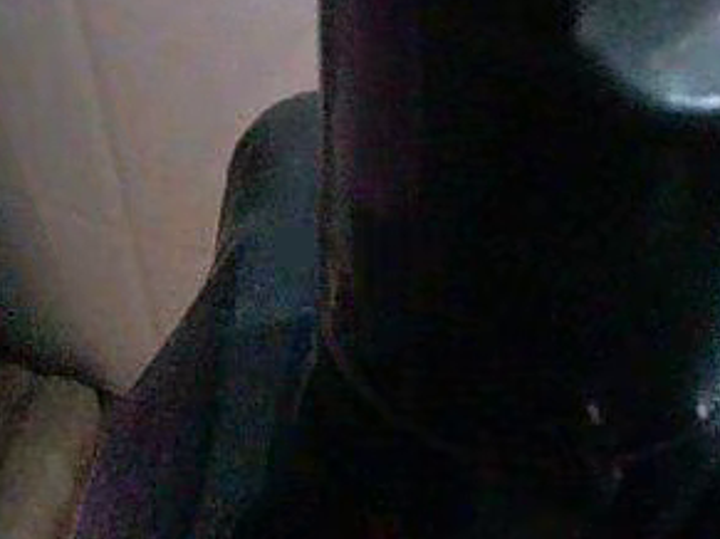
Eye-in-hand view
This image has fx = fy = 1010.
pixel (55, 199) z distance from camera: 0.719 m
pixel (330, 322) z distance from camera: 0.063 m
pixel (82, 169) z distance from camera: 0.678 m
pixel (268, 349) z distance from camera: 0.064 m
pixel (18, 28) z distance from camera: 0.584 m
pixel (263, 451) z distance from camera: 0.060 m
